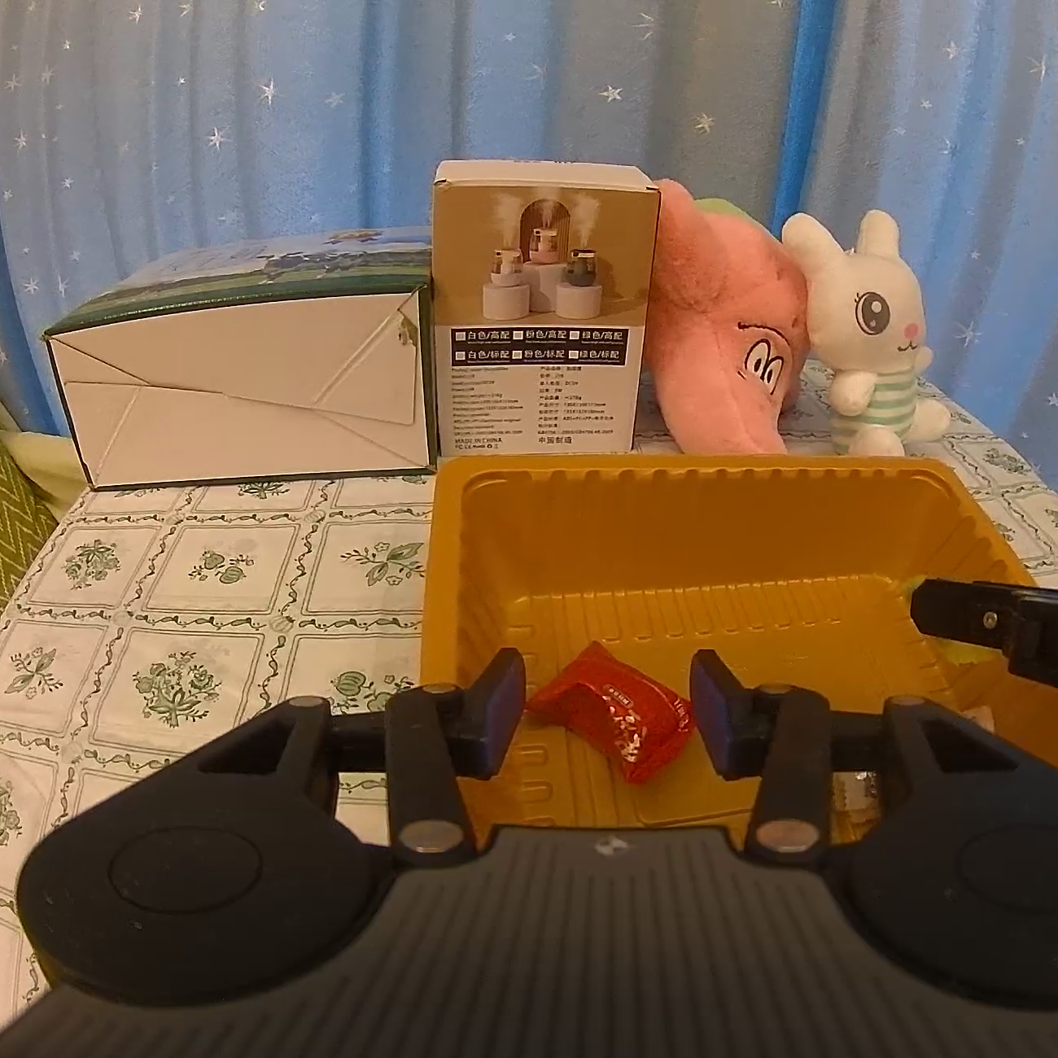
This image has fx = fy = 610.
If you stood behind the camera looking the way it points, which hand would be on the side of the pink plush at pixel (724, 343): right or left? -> right
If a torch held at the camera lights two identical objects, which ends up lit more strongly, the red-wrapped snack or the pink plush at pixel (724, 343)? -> the red-wrapped snack
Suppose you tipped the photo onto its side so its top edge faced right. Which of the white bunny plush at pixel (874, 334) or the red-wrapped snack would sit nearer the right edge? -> the white bunny plush
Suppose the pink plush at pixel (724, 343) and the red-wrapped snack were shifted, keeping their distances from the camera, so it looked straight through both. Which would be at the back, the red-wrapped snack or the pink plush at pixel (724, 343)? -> the pink plush
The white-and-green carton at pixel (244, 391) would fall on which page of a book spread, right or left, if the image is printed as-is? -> left
